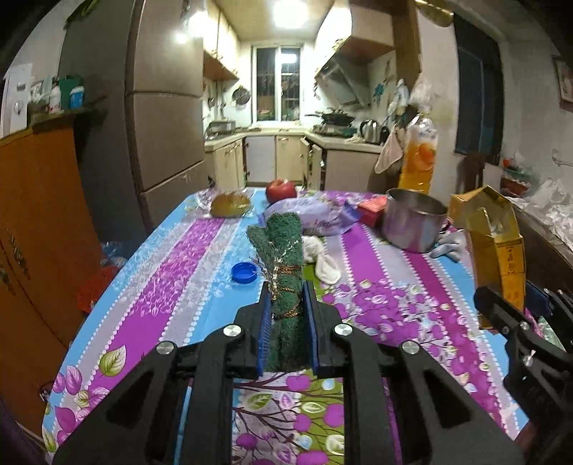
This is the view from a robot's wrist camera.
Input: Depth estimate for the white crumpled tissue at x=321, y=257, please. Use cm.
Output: 34.0 centimeters from the camera.
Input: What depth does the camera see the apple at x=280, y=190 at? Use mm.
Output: I'd say 508 millimeters.
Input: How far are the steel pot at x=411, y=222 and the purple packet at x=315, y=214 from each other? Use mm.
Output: Around 185 millimeters.
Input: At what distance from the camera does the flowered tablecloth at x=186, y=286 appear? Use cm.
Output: It's about 30.2 centimeters away.
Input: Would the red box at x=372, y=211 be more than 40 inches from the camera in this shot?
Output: no
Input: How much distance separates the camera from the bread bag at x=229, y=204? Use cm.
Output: It's about 49.3 centimeters away.
